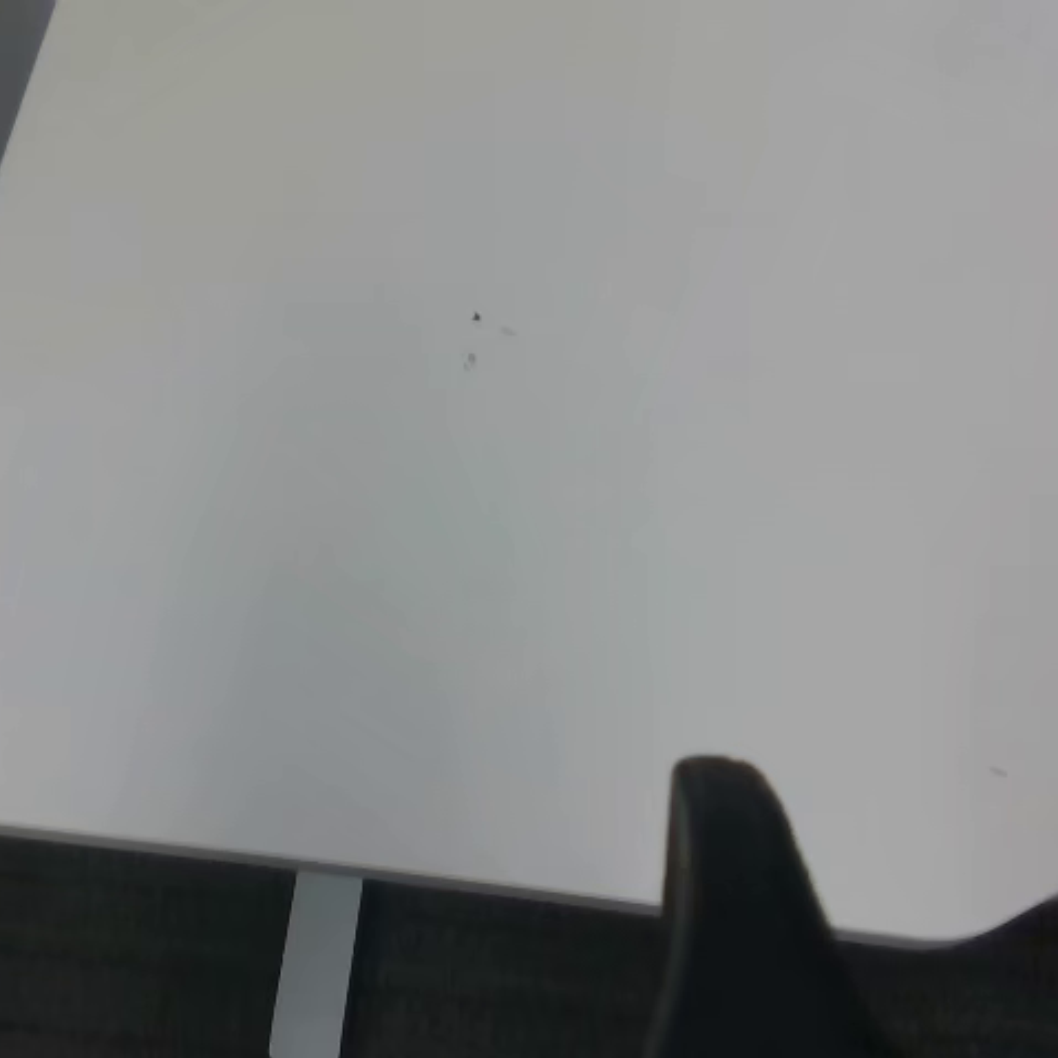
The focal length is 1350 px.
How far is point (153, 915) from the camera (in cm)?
139.2
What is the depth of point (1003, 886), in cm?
46.7
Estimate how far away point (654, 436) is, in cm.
54.7
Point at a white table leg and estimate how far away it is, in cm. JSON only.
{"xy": [308, 972], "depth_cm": 135.1}
